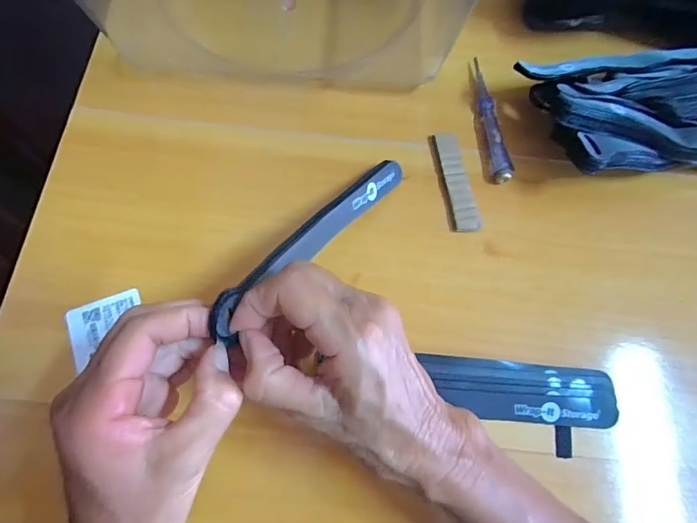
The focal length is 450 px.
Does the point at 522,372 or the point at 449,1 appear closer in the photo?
the point at 522,372

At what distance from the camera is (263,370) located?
205mm

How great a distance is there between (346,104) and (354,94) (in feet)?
0.041

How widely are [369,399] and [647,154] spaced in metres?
0.289

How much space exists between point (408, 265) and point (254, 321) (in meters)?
0.153

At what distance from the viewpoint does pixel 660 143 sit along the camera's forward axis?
1.078 feet

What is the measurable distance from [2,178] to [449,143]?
42.2cm

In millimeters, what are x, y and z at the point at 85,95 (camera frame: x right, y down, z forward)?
(-214, -136, 371)

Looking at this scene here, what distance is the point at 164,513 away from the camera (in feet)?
0.642

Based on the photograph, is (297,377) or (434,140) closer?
(297,377)

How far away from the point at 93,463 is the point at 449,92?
1.190 ft

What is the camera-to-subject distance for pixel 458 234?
0.343 meters

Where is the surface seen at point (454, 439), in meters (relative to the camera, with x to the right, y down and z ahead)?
(0.053, 0.088, 0.221)

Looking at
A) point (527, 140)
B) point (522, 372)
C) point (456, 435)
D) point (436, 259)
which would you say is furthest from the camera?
point (527, 140)

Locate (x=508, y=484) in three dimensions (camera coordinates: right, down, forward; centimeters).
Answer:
(8.0, 11.1, 22.5)

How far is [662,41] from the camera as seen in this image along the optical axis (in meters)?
0.430

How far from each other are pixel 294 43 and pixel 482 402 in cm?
32.9

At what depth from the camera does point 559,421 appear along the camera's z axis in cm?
30.3

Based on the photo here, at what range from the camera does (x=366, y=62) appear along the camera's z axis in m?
0.403

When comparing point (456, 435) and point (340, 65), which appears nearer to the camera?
point (456, 435)

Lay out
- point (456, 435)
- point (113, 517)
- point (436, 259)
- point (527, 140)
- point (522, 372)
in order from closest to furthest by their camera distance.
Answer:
1. point (113, 517)
2. point (456, 435)
3. point (522, 372)
4. point (436, 259)
5. point (527, 140)

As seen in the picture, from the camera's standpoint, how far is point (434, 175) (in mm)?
358

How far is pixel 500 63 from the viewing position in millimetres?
395
